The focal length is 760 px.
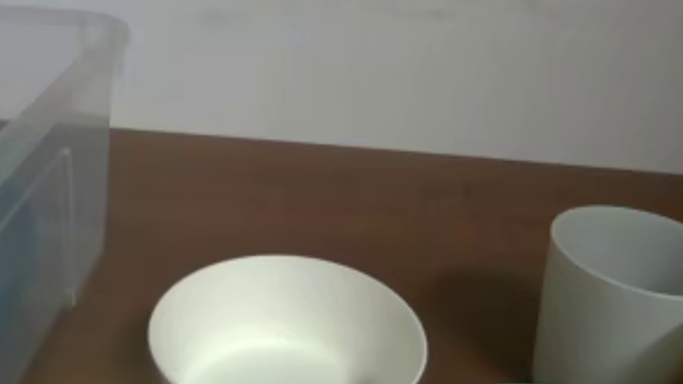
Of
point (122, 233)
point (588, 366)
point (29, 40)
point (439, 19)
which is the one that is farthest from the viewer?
point (439, 19)

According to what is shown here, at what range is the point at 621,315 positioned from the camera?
32.0 cm

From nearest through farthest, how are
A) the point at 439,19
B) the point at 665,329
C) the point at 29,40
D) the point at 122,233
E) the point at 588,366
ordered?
the point at 665,329 → the point at 588,366 → the point at 29,40 → the point at 122,233 → the point at 439,19

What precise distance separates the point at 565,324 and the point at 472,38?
11.82 inches

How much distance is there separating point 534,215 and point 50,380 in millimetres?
350

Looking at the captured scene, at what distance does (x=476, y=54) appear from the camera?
594 millimetres

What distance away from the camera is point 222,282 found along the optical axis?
35.9 cm

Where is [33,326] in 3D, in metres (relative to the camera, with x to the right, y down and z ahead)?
(-0.145, 0.064, 0.341)

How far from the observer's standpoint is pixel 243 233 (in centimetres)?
48.7

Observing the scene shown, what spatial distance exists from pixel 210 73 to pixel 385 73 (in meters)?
0.14

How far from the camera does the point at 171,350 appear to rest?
331mm

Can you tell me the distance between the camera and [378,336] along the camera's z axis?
1.180 feet

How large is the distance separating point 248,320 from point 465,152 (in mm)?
312

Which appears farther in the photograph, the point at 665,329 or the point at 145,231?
the point at 145,231

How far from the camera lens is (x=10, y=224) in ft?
0.90

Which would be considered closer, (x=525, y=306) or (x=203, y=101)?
(x=525, y=306)

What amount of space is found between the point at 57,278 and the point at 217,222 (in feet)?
0.48

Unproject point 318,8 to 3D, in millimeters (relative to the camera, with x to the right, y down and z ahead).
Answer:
(-19, -138, 577)

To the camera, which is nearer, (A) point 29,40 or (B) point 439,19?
(A) point 29,40

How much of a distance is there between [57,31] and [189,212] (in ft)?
0.48

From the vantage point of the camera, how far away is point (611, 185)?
2.012 ft

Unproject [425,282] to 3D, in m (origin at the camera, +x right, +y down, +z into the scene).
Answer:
(0.049, 0.055, 0.460)

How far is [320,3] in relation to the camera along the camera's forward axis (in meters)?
0.57
